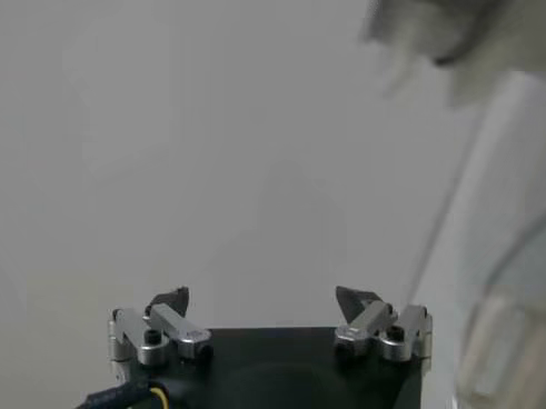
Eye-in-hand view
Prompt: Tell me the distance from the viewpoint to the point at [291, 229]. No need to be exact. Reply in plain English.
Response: 0.63 meters or so.

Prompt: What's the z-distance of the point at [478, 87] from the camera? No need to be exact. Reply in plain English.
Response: Its depth is about 0.27 meters.

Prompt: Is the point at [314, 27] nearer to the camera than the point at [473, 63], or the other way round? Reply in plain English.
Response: It's the point at [473, 63].

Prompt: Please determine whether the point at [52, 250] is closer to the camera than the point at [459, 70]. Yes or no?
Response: no

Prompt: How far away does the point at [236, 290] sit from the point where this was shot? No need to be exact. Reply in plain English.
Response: Roughly 0.65 meters.

